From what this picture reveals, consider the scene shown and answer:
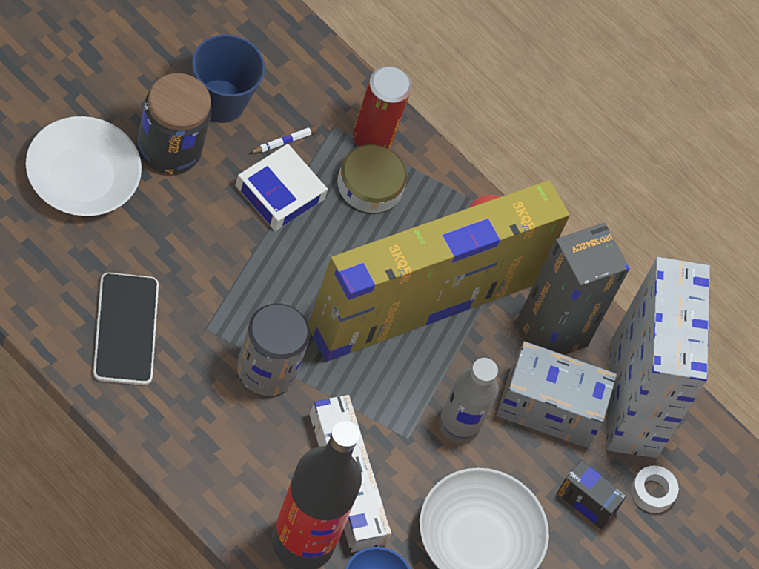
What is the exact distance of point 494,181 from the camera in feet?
14.124

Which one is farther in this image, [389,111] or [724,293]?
[724,293]

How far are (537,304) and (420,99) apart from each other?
1051 mm

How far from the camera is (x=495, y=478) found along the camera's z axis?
328.6 cm

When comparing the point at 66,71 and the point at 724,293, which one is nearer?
the point at 66,71

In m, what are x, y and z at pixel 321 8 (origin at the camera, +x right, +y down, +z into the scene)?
(-0.094, -0.444, 4.402)

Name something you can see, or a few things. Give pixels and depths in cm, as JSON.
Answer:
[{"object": "jar", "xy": [174, 124], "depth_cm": 333.8}, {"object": "cup", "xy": [228, 74], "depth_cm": 350.5}]

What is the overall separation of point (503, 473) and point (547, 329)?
19.6cm

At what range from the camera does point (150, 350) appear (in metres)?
3.310

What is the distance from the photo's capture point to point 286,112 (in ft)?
11.531

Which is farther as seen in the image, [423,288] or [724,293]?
[724,293]

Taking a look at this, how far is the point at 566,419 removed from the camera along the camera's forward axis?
3318mm

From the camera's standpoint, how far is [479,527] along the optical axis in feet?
10.765

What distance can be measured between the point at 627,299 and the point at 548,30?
0.501 meters

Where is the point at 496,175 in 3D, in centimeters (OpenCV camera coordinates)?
(18.4, -17.2, 431.1)

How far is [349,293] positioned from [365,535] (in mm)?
285

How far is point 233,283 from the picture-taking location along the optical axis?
3.383 meters

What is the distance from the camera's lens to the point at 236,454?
3.274 metres
